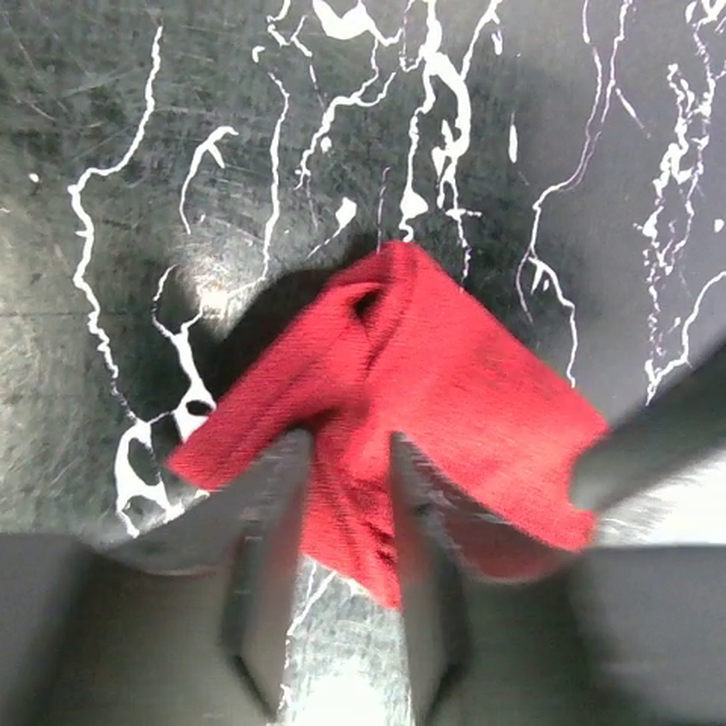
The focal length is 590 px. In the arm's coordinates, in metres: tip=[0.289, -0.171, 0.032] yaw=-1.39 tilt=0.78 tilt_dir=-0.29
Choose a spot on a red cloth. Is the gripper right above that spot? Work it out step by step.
Red cloth: pixel (416, 362)
Where the gripper would land: (334, 437)
Error right in the image ~ 0.025 m
Error up in the image ~ 0.018 m
Image right, in the arm's axes = (cos(yaw), sin(yaw)) = (cos(-1.39), sin(-1.39)) = (0.180, -0.984)
Image up, in the arm's axes = (-sin(yaw), cos(yaw)) = (0.984, 0.180)
Move = error right * image right + error up * image up = 0.025 * (0.180, -0.984) + 0.018 * (0.984, 0.180) = (0.022, -0.021) m
Target = tip + move = (0.289, -0.171) + (0.022, -0.021) = (0.311, -0.192) m
Length of the move = sqrt(0.022**2 + (-0.021)**2) = 0.030 m
Lined up (within 0.02 m)? 0.030 >= 0.02, so no
